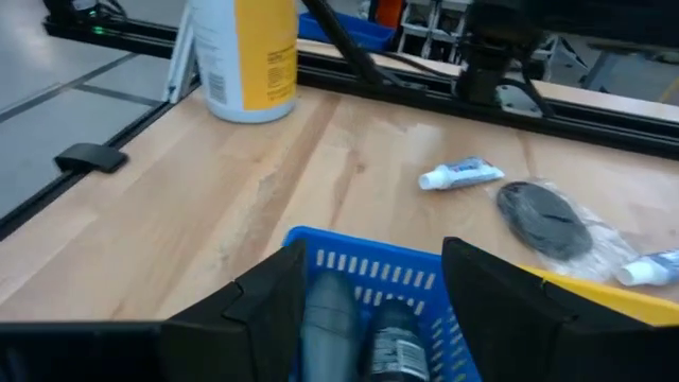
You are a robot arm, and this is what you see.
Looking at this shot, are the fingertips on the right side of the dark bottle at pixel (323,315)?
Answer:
yep
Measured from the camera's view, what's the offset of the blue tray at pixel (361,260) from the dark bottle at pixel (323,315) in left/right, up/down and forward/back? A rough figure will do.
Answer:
right by 22 mm, up by 24 mm and forward by 29 mm
